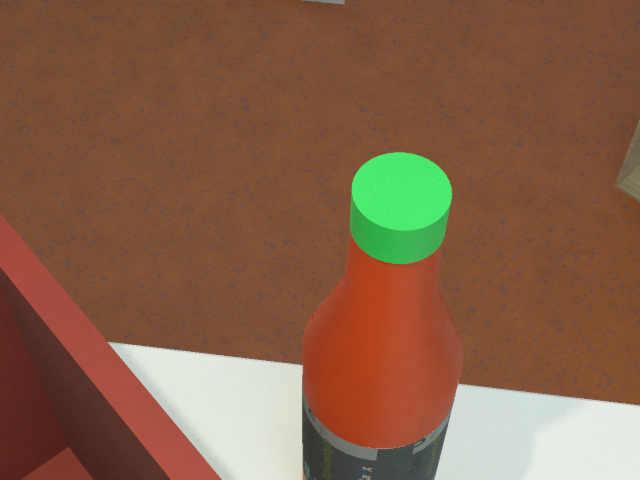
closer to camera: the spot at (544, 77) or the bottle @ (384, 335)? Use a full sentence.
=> Of the spot at (544, 77) and the bottle @ (384, 335), the shallower in depth is the bottle @ (384, 335).
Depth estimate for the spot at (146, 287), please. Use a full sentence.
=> The spot at (146, 287) has a depth from the camera of 164.1 centimeters.
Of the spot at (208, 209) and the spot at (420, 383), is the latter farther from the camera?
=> nope
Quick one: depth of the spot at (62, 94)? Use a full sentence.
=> The range from the camera to the spot at (62, 94) is 188.3 centimeters.
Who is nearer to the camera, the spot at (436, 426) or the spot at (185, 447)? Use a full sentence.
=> Of the spot at (185, 447) and the spot at (436, 426), the one nearer the lens is the spot at (185, 447).
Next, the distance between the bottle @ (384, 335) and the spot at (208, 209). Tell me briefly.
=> Straight-line distance, the bottle @ (384, 335) to the spot at (208, 209): 140.1 centimeters.
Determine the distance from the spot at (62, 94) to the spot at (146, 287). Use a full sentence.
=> Between the spot at (62, 94) and the spot at (146, 287), the distance is 45.6 centimeters.
